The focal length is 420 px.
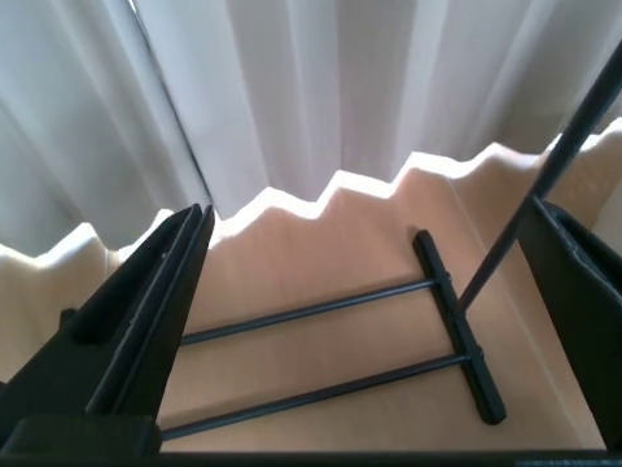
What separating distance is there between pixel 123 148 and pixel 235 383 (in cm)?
48.3

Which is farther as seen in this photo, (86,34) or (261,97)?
(261,97)

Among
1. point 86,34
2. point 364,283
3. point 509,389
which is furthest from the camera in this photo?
point 364,283

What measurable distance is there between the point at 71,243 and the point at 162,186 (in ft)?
0.932

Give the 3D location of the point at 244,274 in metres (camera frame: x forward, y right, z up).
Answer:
(0.932, -0.144, -0.088)

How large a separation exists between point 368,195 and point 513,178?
37.5 cm

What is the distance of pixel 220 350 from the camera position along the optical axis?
84.2 centimetres

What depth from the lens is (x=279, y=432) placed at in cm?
75.7

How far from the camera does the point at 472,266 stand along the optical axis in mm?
914

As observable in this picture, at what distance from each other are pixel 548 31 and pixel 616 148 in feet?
1.597

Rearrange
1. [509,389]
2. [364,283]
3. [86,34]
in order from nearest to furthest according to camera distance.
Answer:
[86,34], [509,389], [364,283]

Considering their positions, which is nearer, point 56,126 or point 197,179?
point 56,126

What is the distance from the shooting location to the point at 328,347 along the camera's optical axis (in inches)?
32.91

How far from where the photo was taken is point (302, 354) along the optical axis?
2.720ft

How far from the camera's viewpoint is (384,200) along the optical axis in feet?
3.355

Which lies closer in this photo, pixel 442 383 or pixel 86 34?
pixel 86 34

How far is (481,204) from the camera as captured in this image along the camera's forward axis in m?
1.003

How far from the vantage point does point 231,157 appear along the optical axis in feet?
2.789

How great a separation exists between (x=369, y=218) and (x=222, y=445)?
22.06 inches

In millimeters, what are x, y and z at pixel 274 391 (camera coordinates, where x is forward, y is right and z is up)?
(795, -68, -293)

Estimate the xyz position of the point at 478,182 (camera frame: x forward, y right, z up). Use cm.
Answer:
(104.1, 42.1, 13.0)

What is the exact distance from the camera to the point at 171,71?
64.2cm

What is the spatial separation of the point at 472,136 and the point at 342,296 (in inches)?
18.57
